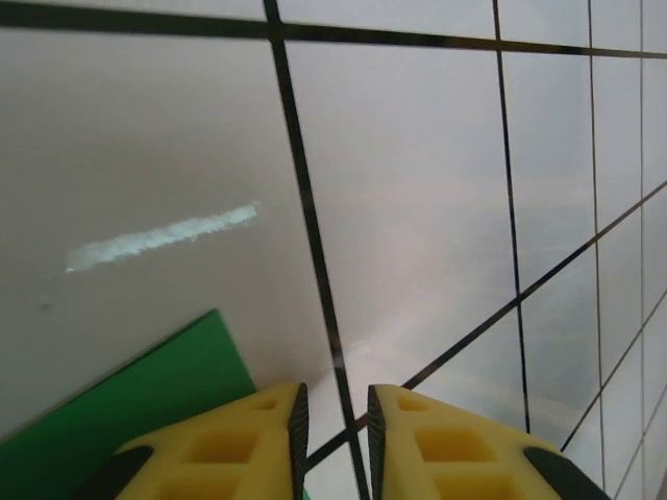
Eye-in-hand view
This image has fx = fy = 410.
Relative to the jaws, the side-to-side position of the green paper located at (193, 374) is 0.029 m left.
